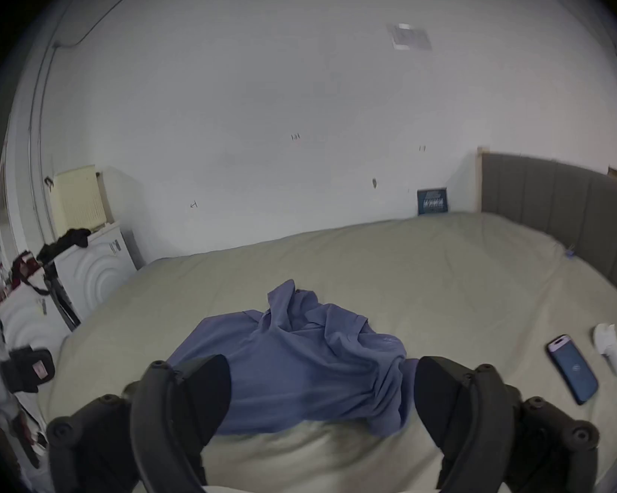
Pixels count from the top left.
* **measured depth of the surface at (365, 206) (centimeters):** 103.3
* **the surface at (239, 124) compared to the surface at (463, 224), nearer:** surface at (463, 224)
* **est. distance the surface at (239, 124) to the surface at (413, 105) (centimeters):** 86.2
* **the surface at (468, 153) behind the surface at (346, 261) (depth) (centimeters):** 20.6
